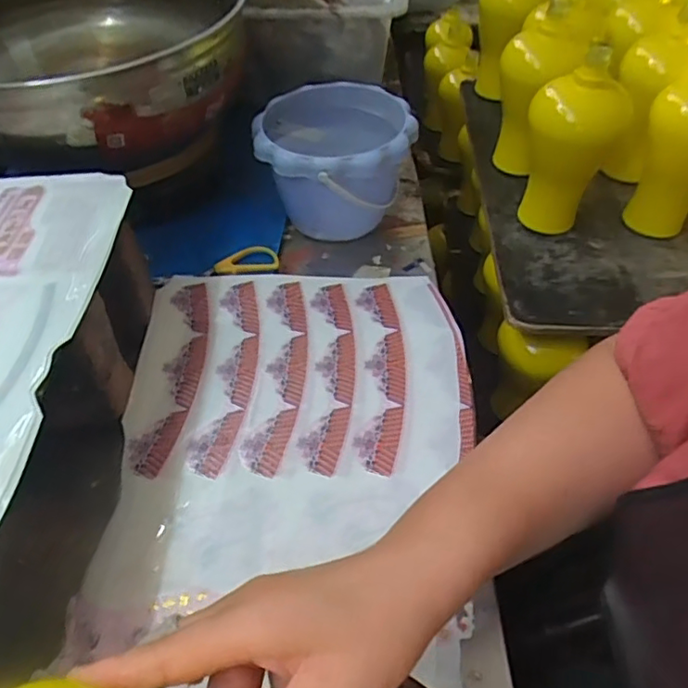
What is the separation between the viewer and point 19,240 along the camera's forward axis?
42.5cm

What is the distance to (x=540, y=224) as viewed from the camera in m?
0.792

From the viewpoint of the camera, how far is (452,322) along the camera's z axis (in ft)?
1.784

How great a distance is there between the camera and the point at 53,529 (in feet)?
1.347

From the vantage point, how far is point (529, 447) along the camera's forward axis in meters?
0.328

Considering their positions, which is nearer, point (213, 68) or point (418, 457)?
point (418, 457)

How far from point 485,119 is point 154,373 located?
765 millimetres

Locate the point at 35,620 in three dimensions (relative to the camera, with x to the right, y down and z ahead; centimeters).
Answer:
(-19.9, 17.9, 36.9)

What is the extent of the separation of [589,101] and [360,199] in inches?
10.97

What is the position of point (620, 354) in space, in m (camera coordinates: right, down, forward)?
(0.168, 0.007, 0.363)

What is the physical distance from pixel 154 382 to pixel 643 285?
21.64 inches

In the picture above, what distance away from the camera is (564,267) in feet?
2.321

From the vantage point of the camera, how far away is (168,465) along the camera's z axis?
1.471 ft

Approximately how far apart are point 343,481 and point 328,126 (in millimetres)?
406

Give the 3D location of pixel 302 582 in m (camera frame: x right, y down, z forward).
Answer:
(-0.018, 0.105, 0.255)

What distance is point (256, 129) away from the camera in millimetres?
573

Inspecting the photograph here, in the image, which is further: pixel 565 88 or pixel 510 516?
pixel 565 88

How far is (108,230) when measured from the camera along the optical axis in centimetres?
42.4

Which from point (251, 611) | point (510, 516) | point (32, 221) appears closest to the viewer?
point (251, 611)

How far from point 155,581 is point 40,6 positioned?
0.710 meters

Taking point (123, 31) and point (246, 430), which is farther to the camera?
point (123, 31)

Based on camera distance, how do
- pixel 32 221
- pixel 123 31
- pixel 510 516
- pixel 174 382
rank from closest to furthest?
1. pixel 510 516
2. pixel 32 221
3. pixel 174 382
4. pixel 123 31

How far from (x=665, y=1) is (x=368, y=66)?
0.415 m
